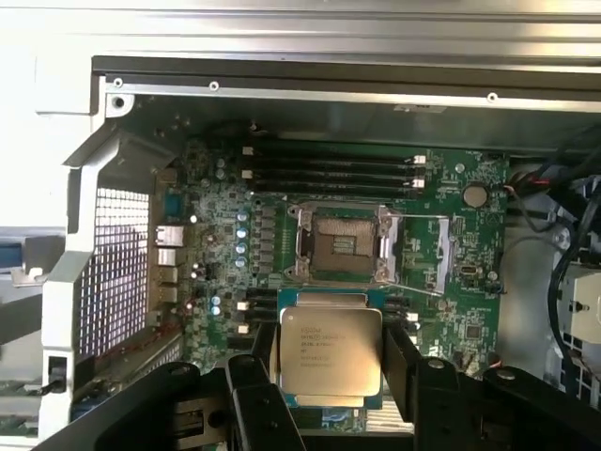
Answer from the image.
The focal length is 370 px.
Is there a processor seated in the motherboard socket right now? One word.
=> No
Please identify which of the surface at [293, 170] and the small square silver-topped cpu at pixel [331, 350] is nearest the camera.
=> the small square silver-topped cpu at pixel [331, 350]
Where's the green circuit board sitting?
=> It's inside the open metal computer case.
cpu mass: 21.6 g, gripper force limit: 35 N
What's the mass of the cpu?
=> 21.6 g
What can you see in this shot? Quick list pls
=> A CPU, black gripper fingers, a green motherboard with an open CPU socket, memory slots, a coin cell battery, cables and a metal case.
